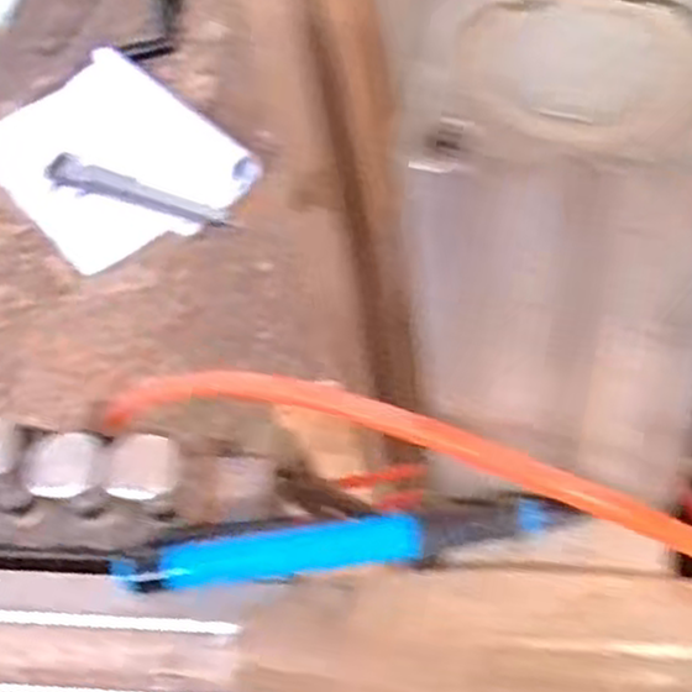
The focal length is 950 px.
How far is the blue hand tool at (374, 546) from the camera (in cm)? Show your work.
Edge pixels: (112, 573), (576, 517)
Actual span parallel to the image plane ≈ 12.3 cm
Span in pixels = sqrt((576 - 112)^2 + (573 - 517)^2) = 467 px
Depth = focal length * actual span / span in pixels = 950 * 12.3 / 467 = 25.0 cm
